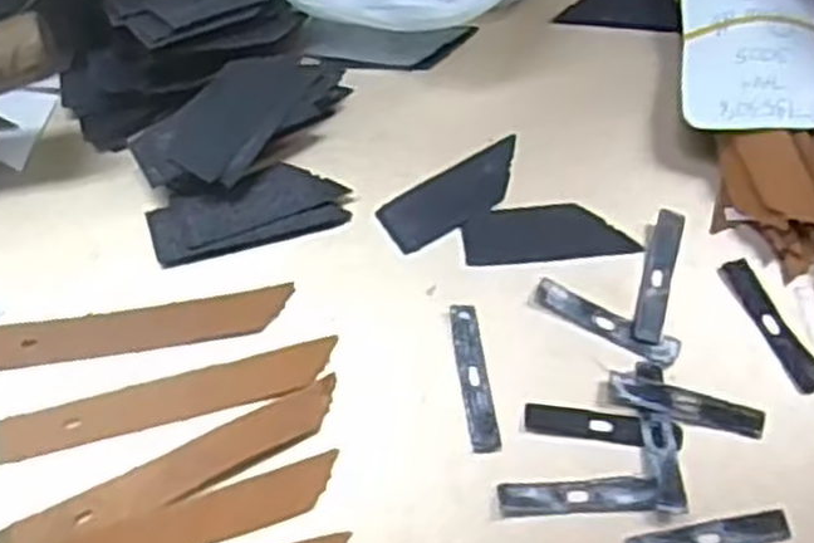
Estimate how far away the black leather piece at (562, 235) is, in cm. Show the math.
Edges: (464, 259), (639, 243)
Actual size: about 6.7 cm
Apparent size = sqrt((639 - 464)^2 + (259 - 243)^2) = 176 px
Focal length: about 950 px
Distance = focal length * actual size / apparent size = 950 * 6.7 / 176 = 36.2 cm
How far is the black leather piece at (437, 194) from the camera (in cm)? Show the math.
Edges: (378, 221), (515, 146)
Actual size: about 6.1 cm
Apparent size = sqrt((515 - 378)^2 + (221 - 146)^2) = 156 px
Distance = focal length * actual size / apparent size = 950 * 6.1 / 156 = 37.1 cm
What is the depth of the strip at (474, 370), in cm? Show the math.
Edges: (460, 305), (488, 454)
Actual size: about 5.4 cm
Apparent size = sqrt((488 - 460)^2 + (454 - 305)^2) = 152 px
Distance = focal length * actual size / apparent size = 950 * 5.4 / 152 = 33.8 cm
